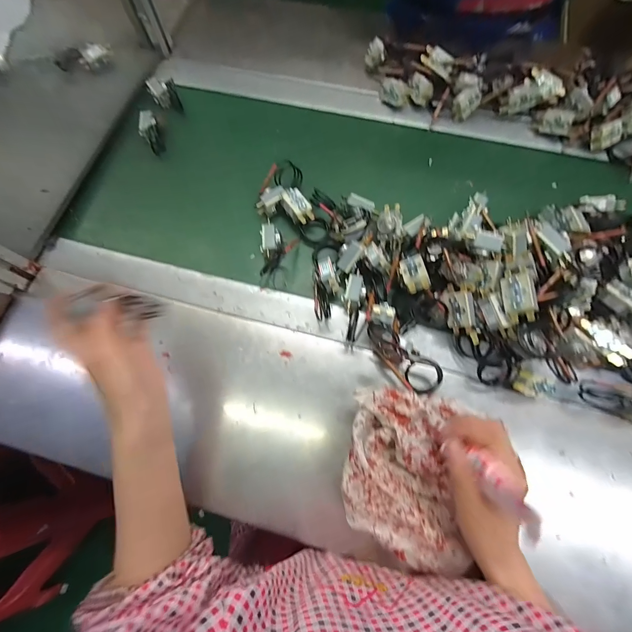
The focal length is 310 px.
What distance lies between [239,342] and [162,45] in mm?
565

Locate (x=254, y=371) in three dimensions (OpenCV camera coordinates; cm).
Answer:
(-7.6, 6.9, 39.2)

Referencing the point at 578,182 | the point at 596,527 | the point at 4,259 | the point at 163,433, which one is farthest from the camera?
the point at 578,182

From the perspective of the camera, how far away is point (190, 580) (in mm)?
266

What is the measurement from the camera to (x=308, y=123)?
57.7cm

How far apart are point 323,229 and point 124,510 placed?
1.286ft

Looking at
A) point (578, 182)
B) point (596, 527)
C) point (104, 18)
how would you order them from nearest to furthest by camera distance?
1. point (596, 527)
2. point (578, 182)
3. point (104, 18)

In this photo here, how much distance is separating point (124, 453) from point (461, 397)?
35.6 centimetres

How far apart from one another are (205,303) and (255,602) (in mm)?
314

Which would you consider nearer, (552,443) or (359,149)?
(552,443)

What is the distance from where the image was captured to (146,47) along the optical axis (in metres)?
0.555

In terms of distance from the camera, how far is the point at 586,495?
0.334 m

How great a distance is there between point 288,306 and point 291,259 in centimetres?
8.1

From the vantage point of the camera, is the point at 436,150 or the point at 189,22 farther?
the point at 189,22

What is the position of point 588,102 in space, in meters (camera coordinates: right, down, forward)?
(0.397, -0.312, 0.458)

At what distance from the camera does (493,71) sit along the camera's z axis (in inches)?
19.66

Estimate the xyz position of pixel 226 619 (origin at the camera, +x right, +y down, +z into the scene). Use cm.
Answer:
(-5.4, 18.3, 18.9)

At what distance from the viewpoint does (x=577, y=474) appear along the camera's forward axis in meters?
0.342

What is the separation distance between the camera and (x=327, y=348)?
0.397 m

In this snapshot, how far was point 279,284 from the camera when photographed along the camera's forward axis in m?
0.453

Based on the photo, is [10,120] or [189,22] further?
[189,22]

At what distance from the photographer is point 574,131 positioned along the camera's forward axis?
48.3cm

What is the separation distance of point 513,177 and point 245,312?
18.12 inches
